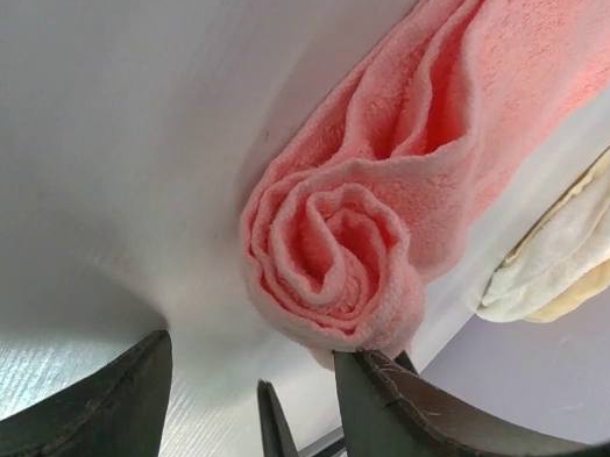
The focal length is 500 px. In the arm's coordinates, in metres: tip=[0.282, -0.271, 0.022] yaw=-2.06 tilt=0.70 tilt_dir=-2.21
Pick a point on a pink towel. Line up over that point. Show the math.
Pink towel: at (401, 159)
Where the gripper would land: (213, 299)
Offset right in the picture ≈ 0.046 m
Offset up in the picture ≈ 0.046 m
Picture right, in the arm's axes = (cos(yaw), sin(yaw)) = (cos(-2.06), sin(-2.06)) = (-0.470, -0.883)
Picture up, in the arm's axes = (-sin(yaw), cos(yaw)) = (0.883, -0.470)
Move = offset right · picture right + offset up · picture up = 0.046 · (-0.470, -0.883) + 0.046 · (0.883, -0.470) = (0.019, -0.062) m
New position = tip + move = (0.282, -0.271) + (0.019, -0.062) = (0.301, -0.333) m
Distance to move = √(0.019² + (-0.062)²) = 0.065 m
Lined up already (within 0.02 m)? 0.065 ≥ 0.02, so no
